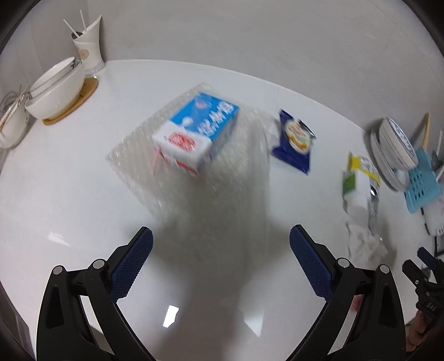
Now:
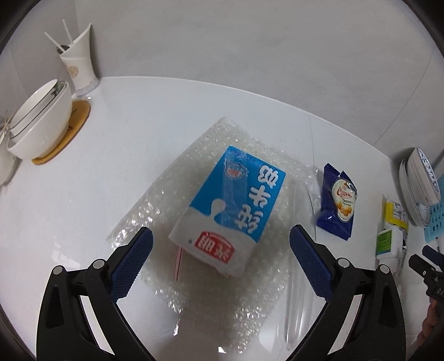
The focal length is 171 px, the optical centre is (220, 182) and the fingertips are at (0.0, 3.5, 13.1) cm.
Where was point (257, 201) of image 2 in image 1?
[215, 119]
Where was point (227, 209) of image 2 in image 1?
[193, 122]
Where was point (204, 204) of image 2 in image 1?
[178, 119]
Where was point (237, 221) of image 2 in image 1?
[199, 127]
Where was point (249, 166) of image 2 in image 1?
[212, 102]
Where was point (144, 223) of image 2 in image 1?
[135, 145]
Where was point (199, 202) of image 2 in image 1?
[174, 118]
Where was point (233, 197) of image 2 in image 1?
[197, 116]
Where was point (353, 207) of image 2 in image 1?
[308, 145]
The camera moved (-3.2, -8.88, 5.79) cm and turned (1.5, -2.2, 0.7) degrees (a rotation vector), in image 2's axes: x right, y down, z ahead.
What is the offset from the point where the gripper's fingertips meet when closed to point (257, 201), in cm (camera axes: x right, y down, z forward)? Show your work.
In image 1: (215, 119)
Lens distortion: small
With the camera's turn undone = (215, 119) rotated by (-1.5, 2.2, -0.7) degrees = (221, 124)
Parallax in y = 124 - 201 = -77 px
Pixels from centre = 124 - 182 = -58 px
Depth = (focal length * move down - pixels from centre * move ahead) / parallax = (171 * (-8.88) - (-58) * 5.79) / (-77) = (-1518.48 - (-335.82)) / (-77) = -1182.66 / (-77) = 15.4 cm
Right of the camera = (x - centre x) * depth / focal length = (257 - 220) * 15.4 / 171 = 3.3 cm
Down from the camera = (y - centre y) * depth / focal length = (201 - 182) * 15.4 / 171 = 1.7 cm
Offset = (right, down, depth) - fingertips = (3.3, 1.7, 15.4) - (0.0, 3.5, 13.1) = (3.3, -1.8, 2.3) cm
Between the fingers? no
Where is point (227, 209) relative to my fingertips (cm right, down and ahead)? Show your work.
In image 1: (193, 122)
Lens distortion: small
With the camera's turn undone = (193, 122) rotated by (-1.5, 2.2, -0.7) degrees = (199, 128)
Parallax in y = 128 - 209 = -81 px
Pixels from centre = 128 - 182 = -54 px
Depth = (focal length * move down - pixels from centre * move ahead) / parallax = (171 * (-8.88) - (-54) * 5.79) / (-81) = (-1518.48 - (-312.66)) / (-81) = -1205.82 / (-81) = 14.9 cm
Right of the camera = (x - centre x) * depth / focal length = (227 - 220) * 14.9 / 171 = 0.6 cm
Down from the camera = (y - centre y) * depth / focal length = (209 - 182) * 14.9 / 171 = 2.4 cm
Offset = (right, down, depth) - fingertips = (0.6, 2.4, 14.9) - (0.0, 3.5, 13.1) = (0.6, -1.1, 1.8) cm
Between the fingers? no
